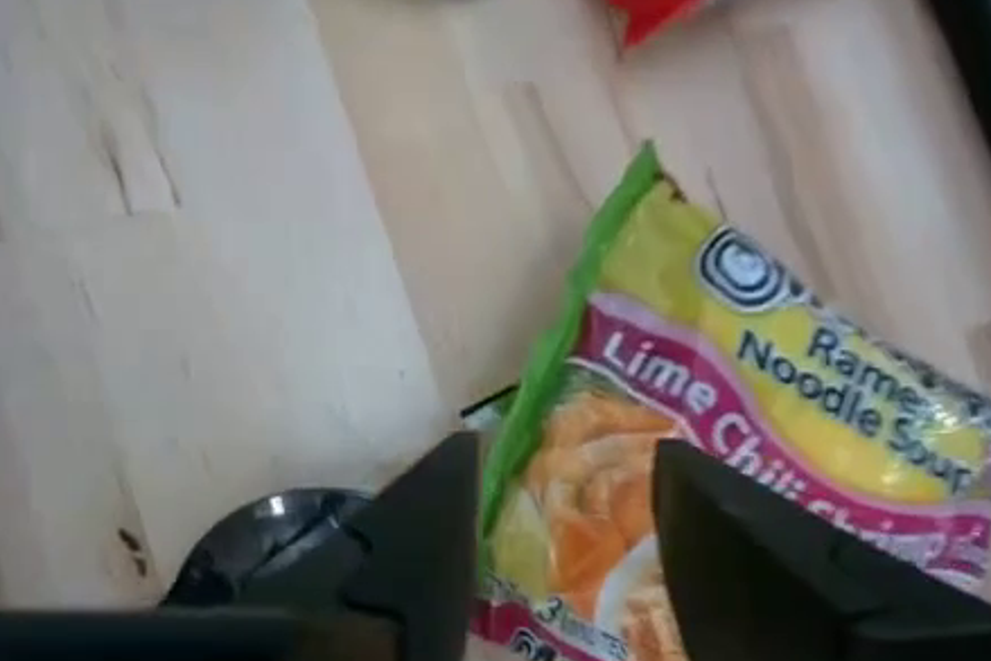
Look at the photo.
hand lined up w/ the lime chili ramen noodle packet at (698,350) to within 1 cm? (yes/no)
No
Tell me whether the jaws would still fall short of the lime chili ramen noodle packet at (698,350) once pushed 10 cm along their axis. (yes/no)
No
